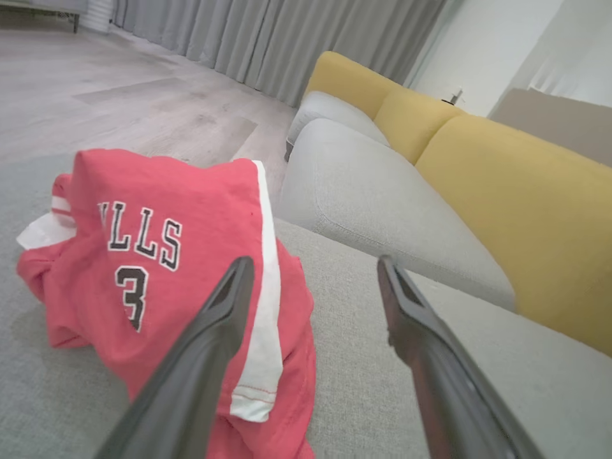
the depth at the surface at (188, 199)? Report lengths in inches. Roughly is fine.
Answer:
The camera is 7 inches from the surface at (188, 199).
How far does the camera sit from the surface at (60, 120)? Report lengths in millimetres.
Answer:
Estimated at 1178 millimetres.
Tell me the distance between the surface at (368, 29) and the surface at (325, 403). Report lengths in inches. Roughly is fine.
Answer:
~145 inches
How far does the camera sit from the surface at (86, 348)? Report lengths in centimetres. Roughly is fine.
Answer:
Around 19 centimetres.
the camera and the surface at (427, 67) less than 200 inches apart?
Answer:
Yes
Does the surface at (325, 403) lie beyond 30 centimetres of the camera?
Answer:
No
